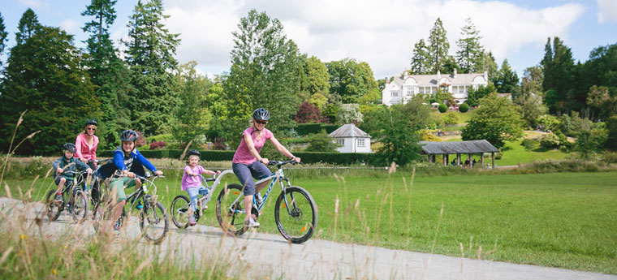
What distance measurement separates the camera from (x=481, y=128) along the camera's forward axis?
6219cm

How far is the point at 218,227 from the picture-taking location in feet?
27.8

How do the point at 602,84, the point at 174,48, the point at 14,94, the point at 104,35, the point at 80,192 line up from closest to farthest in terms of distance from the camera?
the point at 80,192 < the point at 14,94 < the point at 104,35 < the point at 174,48 < the point at 602,84

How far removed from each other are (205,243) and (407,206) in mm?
10774

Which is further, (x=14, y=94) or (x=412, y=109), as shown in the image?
(x=412, y=109)

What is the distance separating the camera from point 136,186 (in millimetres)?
7113

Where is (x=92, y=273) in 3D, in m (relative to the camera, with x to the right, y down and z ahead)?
(-1.60, 0.99, 3.33)

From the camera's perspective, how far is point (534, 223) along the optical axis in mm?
11438

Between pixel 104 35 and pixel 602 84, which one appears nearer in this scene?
pixel 104 35

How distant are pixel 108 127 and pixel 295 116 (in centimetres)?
3383

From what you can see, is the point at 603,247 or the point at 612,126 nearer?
the point at 603,247

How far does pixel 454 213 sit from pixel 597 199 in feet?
28.2

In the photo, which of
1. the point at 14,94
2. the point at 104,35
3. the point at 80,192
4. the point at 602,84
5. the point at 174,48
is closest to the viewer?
the point at 80,192

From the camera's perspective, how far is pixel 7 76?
37875mm

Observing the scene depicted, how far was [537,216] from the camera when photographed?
1291 cm

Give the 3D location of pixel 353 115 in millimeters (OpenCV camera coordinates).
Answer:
(7270, -3930, 72750)

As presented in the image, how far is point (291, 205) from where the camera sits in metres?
6.75

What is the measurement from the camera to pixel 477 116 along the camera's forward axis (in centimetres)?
6316

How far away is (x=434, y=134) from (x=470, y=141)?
1619cm

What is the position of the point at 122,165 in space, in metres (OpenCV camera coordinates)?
(-2.76, 0.39, 6.69)

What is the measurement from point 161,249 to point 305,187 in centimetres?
1686

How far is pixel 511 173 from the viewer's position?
39031 millimetres

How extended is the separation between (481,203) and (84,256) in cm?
1437
